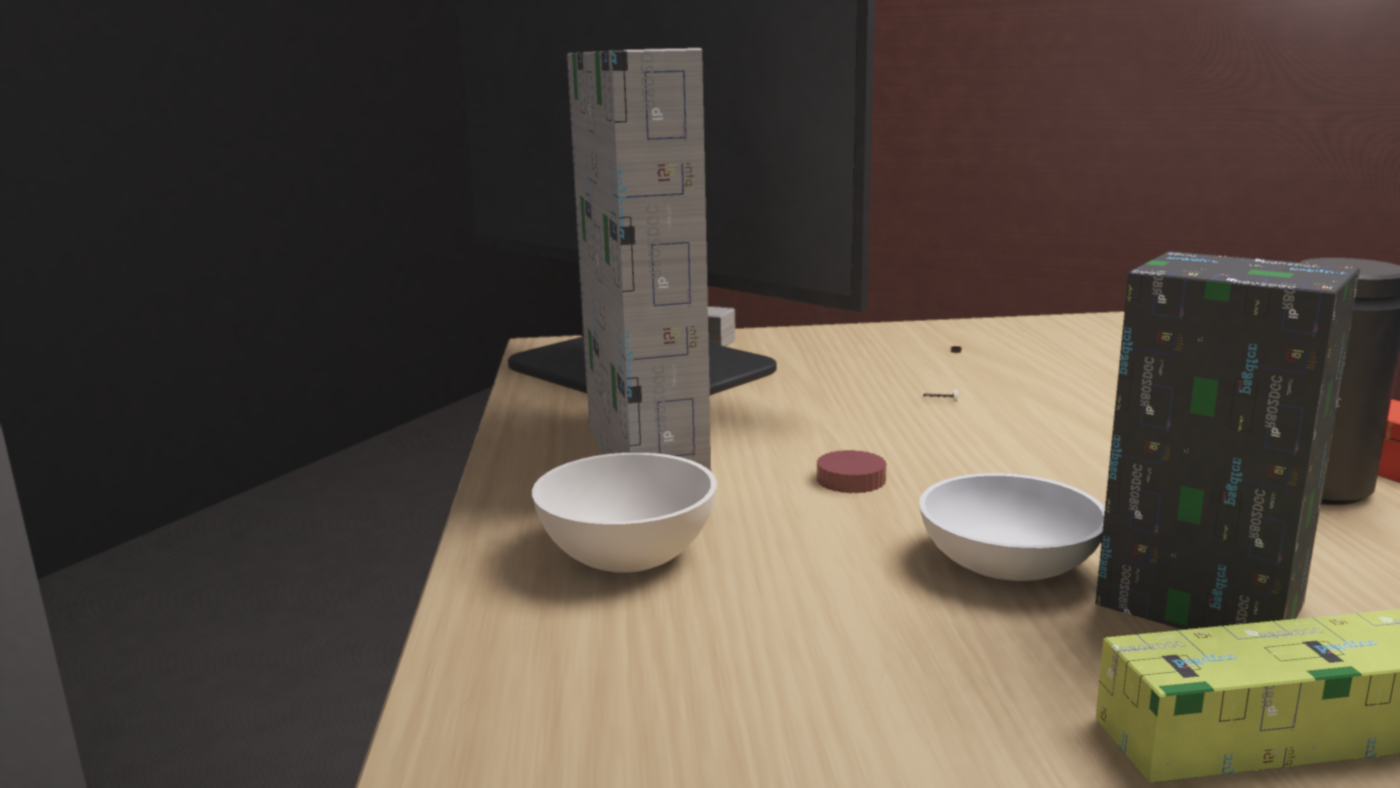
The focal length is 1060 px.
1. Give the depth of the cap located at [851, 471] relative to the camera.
About 70.7 cm from the camera.
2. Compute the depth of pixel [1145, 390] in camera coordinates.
Close to 51.2 cm.
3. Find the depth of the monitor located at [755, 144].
Depth: 83.1 cm.
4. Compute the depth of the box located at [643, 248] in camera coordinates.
The camera is 62.9 cm from the box located at [643, 248].
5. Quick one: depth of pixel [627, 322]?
Close to 63.9 cm.
